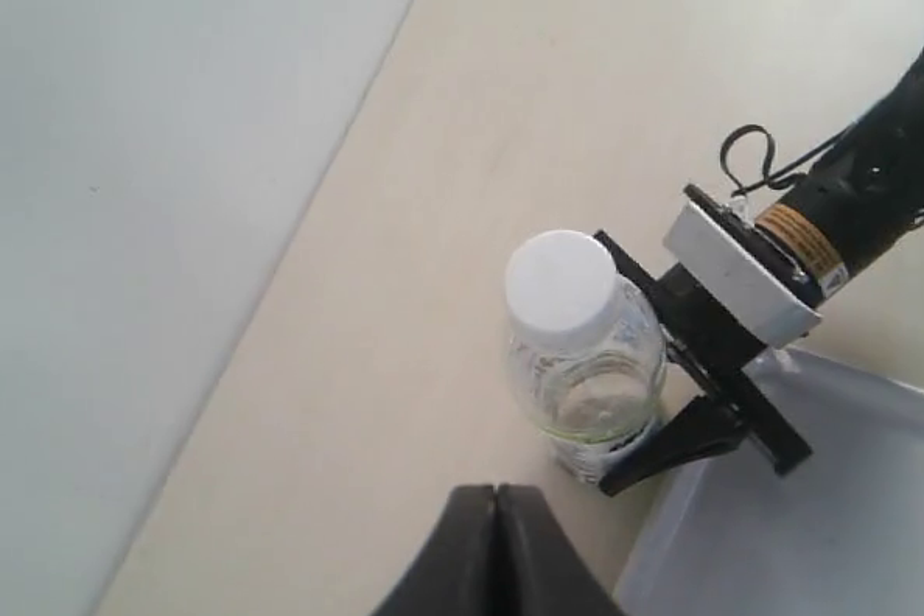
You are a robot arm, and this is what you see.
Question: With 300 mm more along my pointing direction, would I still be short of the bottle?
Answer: nope

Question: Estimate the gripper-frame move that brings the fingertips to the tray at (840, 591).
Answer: right 177 mm, down 191 mm, forward 227 mm

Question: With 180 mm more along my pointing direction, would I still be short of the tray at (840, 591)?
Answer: yep

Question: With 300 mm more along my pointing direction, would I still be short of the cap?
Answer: nope

